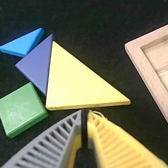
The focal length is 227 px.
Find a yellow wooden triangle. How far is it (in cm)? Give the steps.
Position in the image: (73, 84)
Edge pixels: (63, 109), (92, 71)
Size in the image = sqrt((92 - 63)**2 + (109 - 71)**2) = 48 px
Physical size ~ 3.8 cm
Distance from the camera = focal length * physical size / size in the image = 227 * 3.8 / 48 = 18.0 cm
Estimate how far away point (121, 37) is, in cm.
20.3
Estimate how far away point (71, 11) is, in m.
0.23
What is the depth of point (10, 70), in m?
0.21
